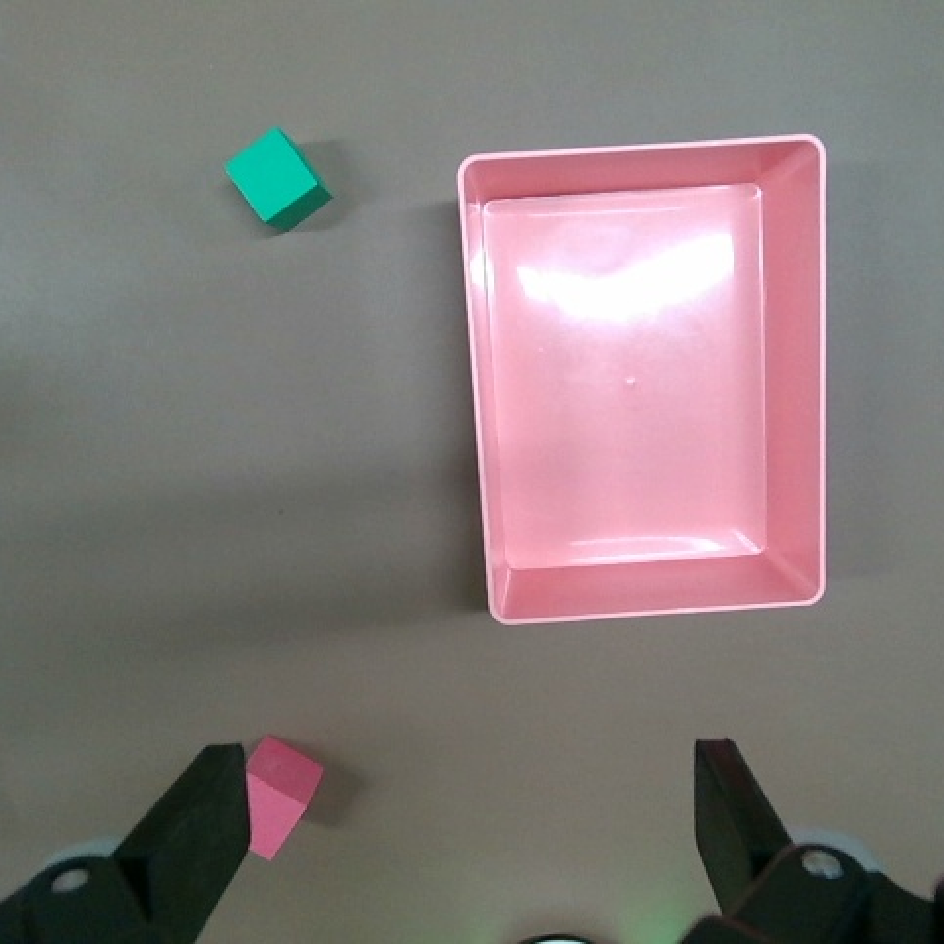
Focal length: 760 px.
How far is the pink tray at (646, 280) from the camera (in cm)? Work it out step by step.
Real size ≈ 33.6 cm
Opposite edges: (640, 147), (668, 610)
Apparent size = sqrt((668 - 640)^2 + (610 - 147)^2) = 464 px
Depth = focal length * real size / apparent size = 760 * 33.6 / 464 = 55.0 cm
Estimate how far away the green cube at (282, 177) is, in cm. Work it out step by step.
Real size ≈ 5.2 cm
Opposite edges: (248, 203), (305, 161)
Apparent size = sqrt((305 - 248)^2 + (203 - 161)^2) = 71 px
Depth = focal length * real size / apparent size = 760 * 5.2 / 71 = 55.7 cm
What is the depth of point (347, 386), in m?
0.620
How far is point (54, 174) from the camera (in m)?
0.587
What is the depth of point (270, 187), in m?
0.546
